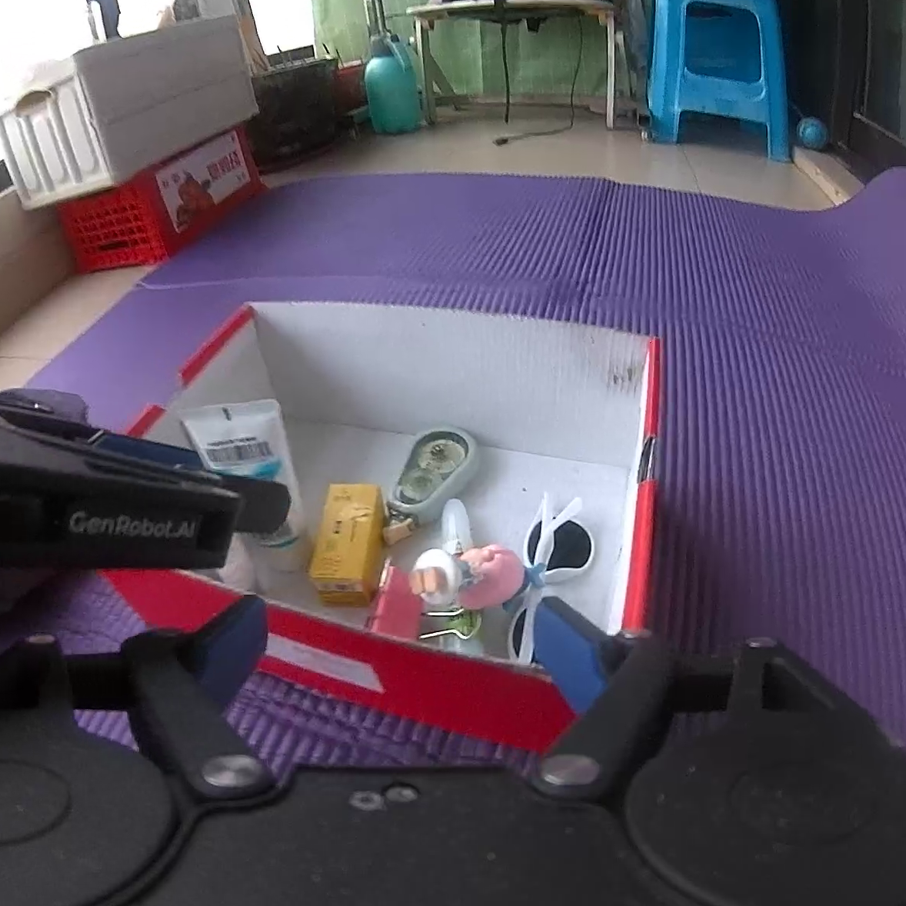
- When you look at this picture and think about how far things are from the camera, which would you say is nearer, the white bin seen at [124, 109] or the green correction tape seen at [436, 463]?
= green correction tape
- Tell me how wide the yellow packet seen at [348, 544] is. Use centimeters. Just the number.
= 4
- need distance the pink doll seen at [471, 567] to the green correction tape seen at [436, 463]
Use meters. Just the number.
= 0.12
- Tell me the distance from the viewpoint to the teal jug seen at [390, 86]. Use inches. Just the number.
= 47
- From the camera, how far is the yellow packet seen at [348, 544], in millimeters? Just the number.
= 323
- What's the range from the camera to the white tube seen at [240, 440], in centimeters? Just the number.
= 29
